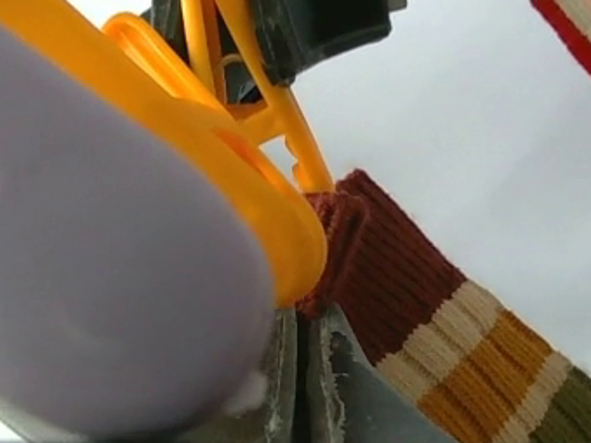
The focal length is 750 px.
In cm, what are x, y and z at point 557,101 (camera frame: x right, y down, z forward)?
(22.7, -10.4, 64.6)

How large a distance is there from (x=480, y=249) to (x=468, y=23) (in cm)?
23.5

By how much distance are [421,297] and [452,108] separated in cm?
57.1

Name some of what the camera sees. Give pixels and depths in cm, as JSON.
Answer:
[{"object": "striped brown-and-tan knit sock", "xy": [452, 343], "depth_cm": 14.7}]

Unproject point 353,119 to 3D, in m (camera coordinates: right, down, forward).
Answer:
(0.058, -0.102, 0.747)

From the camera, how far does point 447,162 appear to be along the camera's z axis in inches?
28.61

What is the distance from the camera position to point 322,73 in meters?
0.736

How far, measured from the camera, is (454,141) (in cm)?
71.1

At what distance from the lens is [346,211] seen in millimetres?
144

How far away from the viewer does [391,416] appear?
0.086 meters

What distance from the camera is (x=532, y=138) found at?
675mm

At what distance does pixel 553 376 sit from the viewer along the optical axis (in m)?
0.151

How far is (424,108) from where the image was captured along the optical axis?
706 mm

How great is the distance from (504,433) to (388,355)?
2.8cm
